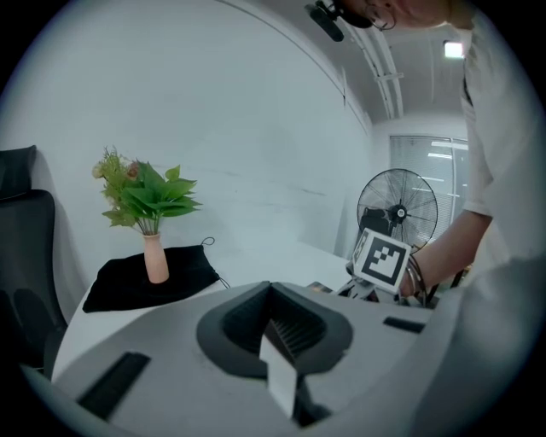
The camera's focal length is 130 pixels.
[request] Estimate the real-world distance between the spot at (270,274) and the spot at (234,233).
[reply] 228 millimeters.
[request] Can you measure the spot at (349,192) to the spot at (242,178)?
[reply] 1160 millimeters.
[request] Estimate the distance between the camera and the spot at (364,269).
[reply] 144 millimeters.
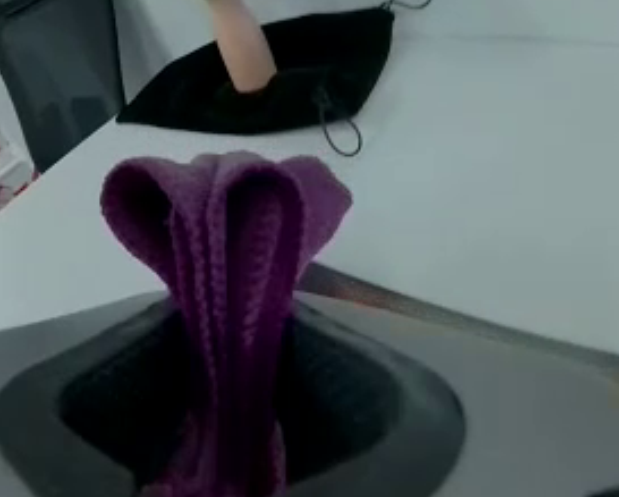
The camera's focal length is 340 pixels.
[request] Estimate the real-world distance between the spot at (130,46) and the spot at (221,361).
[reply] 767 millimeters.
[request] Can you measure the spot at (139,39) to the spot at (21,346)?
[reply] 754 millimeters.
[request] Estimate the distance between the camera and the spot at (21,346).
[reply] 64 millimeters.
